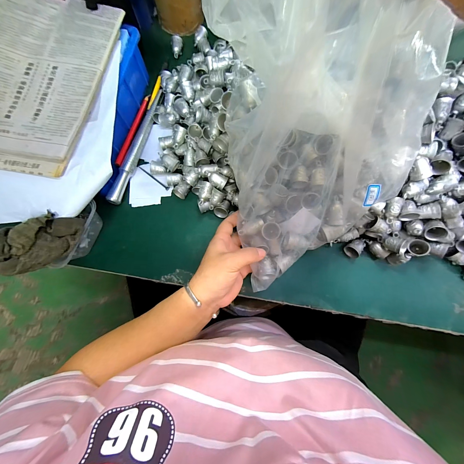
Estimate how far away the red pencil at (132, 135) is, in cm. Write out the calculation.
Opposite edges: (149, 95), (116, 166)
Real size across the line of sight ≈ 14.2 cm
Size in pixels = √((149 − 116)² + (166 − 95)²) = 78 px
Focal length ≈ 210 px
Distance from the camera = focal length × real size ÷ size in pixels = 210 × 14.2 ÷ 78 = 38.2 cm
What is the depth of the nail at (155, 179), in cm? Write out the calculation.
Opposite edges: (138, 166), (168, 189)
Real size across the line of sight ≈ 7.0 cm
Size in pixels = √((168 − 138)² + (189 − 166)²) = 38 px
Distance from the camera = focal length × real size ÷ size in pixels = 210 × 7.0 ÷ 38 = 38.7 cm
